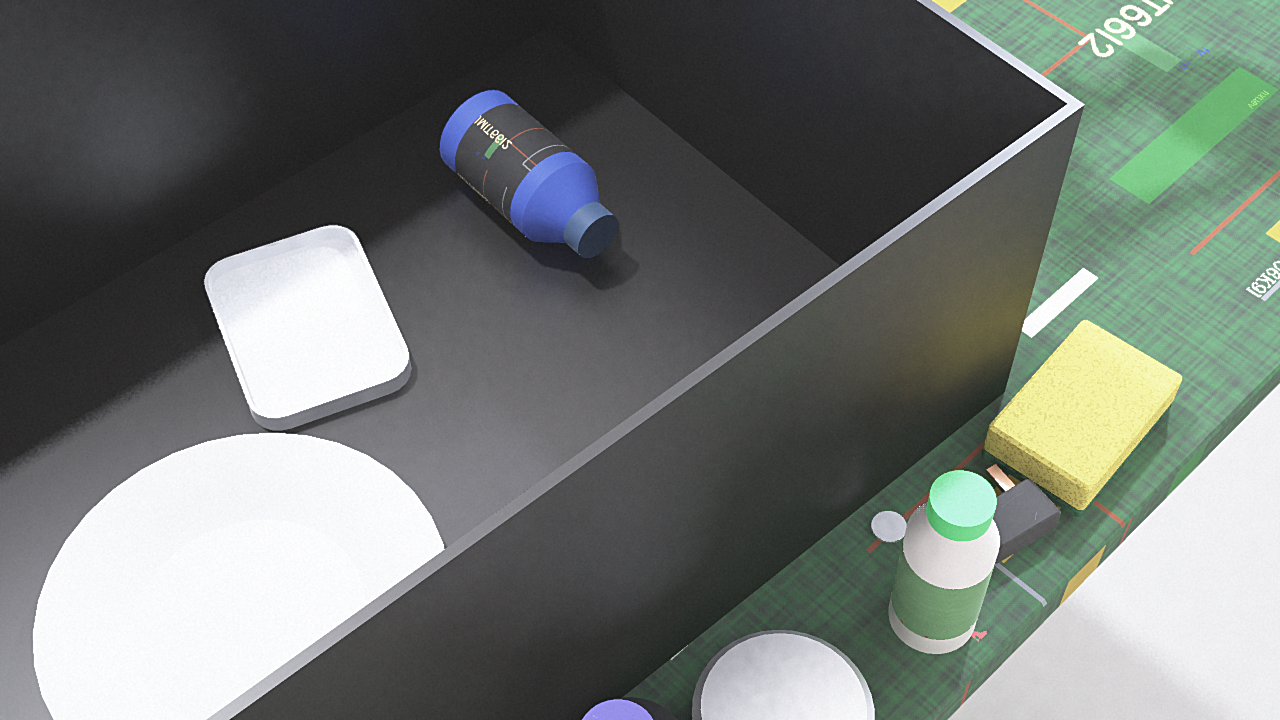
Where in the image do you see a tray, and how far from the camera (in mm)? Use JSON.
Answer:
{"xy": [307, 327], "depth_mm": 958}

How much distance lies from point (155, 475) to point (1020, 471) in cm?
45.3

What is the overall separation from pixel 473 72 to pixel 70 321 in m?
0.298

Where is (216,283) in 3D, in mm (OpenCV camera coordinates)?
(-245, -44, 978)

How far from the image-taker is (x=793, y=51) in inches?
35.56

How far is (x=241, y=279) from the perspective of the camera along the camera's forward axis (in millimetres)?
979

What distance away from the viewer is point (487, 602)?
0.661m

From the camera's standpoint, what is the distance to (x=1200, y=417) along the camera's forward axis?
92.2 centimetres

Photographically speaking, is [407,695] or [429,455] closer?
[407,695]

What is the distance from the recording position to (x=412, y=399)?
0.930 metres

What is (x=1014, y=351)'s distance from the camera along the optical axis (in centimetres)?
90.2

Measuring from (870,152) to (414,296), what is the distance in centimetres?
27.4

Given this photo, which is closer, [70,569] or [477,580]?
[477,580]

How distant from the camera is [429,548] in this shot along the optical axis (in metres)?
0.852

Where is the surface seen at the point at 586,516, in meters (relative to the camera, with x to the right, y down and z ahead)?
(-0.021, 0.062, 0.673)

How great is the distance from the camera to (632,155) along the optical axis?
3.412 feet

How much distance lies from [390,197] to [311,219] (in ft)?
0.161

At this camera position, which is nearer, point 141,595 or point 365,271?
point 141,595

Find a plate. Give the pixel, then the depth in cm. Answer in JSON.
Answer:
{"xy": [219, 574], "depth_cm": 86.1}
